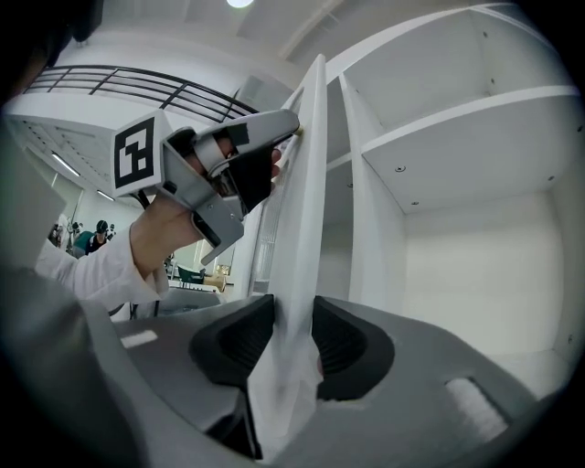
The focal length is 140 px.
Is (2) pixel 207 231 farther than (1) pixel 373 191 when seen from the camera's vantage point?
No

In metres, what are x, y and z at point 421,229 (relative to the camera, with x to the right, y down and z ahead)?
(0.288, -0.003, 0.242)

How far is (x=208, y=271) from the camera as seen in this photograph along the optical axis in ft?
16.447

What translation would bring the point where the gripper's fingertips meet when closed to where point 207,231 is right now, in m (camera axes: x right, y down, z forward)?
(-0.079, -0.053, 0.022)

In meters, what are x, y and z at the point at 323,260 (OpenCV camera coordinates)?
(0.100, 0.094, 0.443)

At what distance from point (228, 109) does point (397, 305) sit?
104.58 inches

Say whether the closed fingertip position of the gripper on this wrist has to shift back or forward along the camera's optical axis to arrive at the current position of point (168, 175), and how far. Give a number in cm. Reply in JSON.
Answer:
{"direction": "back", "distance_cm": 2.6}

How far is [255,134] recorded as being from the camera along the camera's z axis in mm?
107

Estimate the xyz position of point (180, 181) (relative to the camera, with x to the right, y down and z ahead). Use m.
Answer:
(-0.087, -0.039, 0.087)

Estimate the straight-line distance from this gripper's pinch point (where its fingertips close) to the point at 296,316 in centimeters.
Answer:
2.0

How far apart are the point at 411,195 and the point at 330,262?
288mm

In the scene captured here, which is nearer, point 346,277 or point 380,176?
point 380,176

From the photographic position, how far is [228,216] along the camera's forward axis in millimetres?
125

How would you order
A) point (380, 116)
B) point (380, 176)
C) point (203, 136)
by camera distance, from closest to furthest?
point (203, 136), point (380, 176), point (380, 116)

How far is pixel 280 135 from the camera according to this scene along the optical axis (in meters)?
0.118

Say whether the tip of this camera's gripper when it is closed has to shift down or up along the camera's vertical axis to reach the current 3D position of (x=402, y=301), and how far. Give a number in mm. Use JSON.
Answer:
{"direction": "down", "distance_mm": 96}

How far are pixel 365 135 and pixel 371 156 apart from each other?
59mm

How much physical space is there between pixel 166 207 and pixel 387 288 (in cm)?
27.8

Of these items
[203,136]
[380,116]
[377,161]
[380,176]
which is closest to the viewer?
[203,136]

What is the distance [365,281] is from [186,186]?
0.180 meters

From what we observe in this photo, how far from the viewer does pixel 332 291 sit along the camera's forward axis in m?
0.384

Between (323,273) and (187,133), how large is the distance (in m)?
0.449

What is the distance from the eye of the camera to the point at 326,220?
0.415 metres

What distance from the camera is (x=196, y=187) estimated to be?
9.5 cm

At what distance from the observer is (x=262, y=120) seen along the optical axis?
105 mm

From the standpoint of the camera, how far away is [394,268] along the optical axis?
188mm

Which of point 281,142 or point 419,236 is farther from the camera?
point 419,236
